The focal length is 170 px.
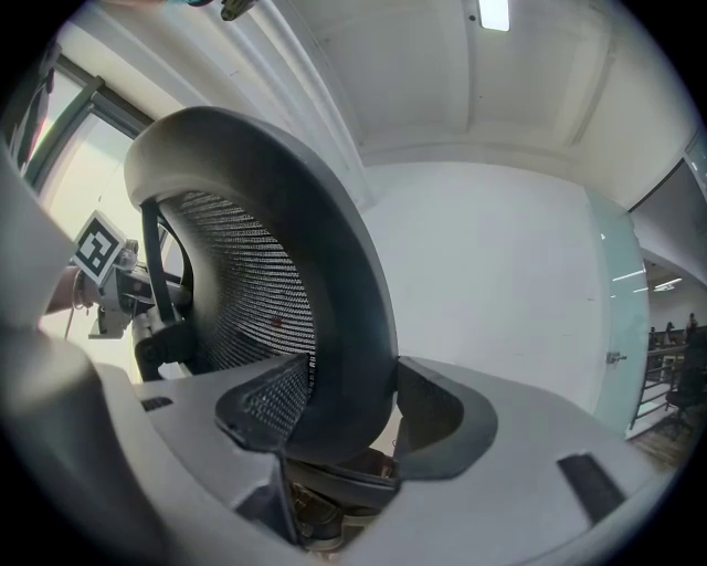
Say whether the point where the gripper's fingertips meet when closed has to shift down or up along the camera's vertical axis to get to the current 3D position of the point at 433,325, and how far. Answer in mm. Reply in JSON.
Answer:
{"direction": "down", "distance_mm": 225}

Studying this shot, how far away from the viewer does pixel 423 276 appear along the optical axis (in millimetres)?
1034

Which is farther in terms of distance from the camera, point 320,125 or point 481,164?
point 481,164

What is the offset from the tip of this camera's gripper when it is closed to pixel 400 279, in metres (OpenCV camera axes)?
(0.313, -0.057, 0.981)

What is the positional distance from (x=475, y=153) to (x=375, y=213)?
1.306 meters

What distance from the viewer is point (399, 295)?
106.5 centimetres

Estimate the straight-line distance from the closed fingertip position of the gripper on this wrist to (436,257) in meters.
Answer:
1.093

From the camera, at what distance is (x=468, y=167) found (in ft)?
3.545

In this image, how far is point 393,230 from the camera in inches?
47.15

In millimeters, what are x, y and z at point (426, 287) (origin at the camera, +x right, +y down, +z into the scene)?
(460, 52, 1008)

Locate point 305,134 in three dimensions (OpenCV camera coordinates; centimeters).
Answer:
(-28.0, -83.1, 75.3)

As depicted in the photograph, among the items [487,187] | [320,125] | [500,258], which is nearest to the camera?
[320,125]

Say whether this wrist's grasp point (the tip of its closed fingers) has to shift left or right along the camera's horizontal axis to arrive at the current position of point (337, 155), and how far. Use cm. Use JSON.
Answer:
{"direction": "left", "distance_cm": 10.7}

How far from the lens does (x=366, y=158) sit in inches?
65.89

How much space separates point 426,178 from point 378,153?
31.99 inches

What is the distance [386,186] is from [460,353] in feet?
4.547

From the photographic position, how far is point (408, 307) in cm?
102.2

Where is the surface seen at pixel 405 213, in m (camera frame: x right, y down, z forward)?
(0.392, -0.502, 1.191)

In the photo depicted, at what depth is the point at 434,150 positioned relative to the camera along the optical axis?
54.90 inches

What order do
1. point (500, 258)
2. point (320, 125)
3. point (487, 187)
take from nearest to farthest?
point (320, 125) < point (500, 258) < point (487, 187)

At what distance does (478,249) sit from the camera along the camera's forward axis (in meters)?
0.931

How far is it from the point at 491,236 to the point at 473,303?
480 mm

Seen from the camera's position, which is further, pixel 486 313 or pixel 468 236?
pixel 468 236

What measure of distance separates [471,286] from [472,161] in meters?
1.168

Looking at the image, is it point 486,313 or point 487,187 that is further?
point 487,187

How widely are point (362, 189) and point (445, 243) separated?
717 mm

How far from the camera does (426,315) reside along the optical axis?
96.7 centimetres
